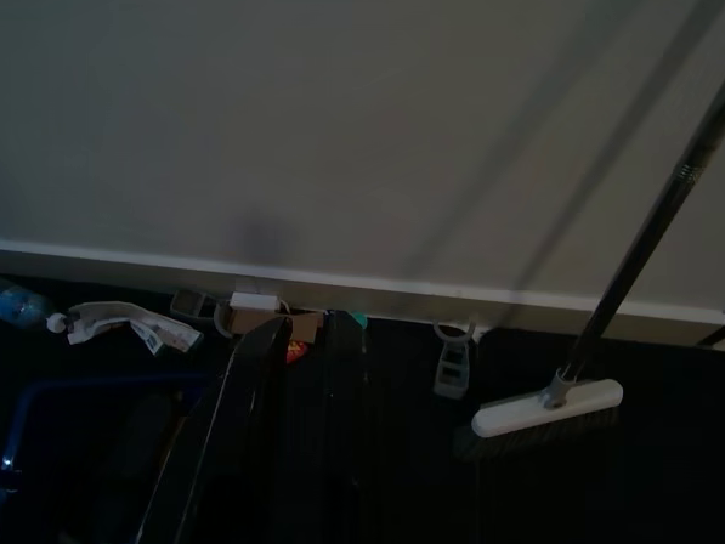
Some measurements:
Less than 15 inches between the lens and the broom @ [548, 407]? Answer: no
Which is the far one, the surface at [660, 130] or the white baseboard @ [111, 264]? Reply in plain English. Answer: The white baseboard @ [111, 264], by depth.
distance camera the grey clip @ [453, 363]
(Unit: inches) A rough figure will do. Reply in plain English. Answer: 31 inches from the camera.
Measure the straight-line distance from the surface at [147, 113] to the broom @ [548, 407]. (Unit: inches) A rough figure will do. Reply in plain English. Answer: Estimated: 24 inches.
